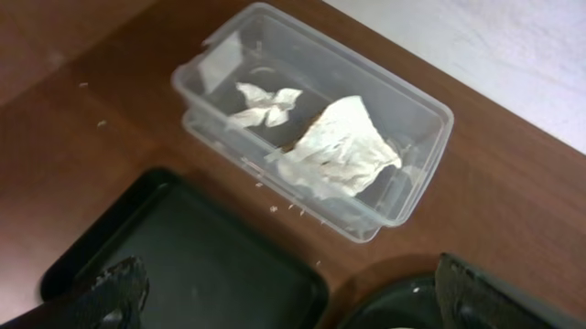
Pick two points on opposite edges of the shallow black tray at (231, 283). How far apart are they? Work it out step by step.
True size ≈ 28.9 cm
Edges: (88, 230), (327, 294)
Apparent size = √((327 - 88)² + (294 - 230)²) = 247 px
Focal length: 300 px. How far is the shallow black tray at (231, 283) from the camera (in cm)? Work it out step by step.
Distance = focal length × true size / apparent size = 300 × 28.9 / 247 = 35.1 cm
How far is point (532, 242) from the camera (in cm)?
43.4
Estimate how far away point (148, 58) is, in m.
0.49
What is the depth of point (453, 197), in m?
0.45
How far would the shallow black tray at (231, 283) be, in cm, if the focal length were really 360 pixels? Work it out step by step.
Distance = focal length × true size / apparent size = 360 × 28.9 / 247 = 42.1 cm
